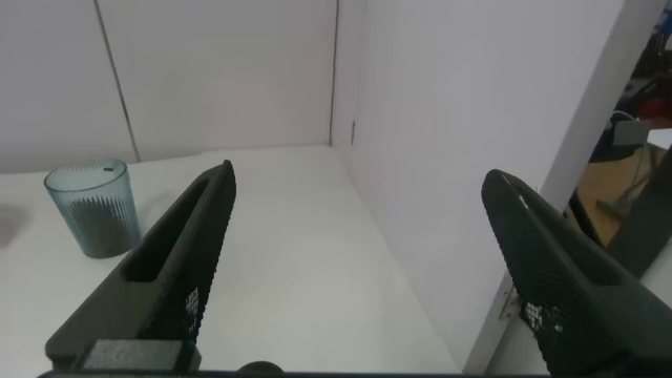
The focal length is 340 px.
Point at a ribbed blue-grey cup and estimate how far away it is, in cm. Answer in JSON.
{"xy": [93, 206], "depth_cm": 41.0}
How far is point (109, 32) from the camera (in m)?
0.569
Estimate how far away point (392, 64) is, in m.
0.452
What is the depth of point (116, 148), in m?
0.669
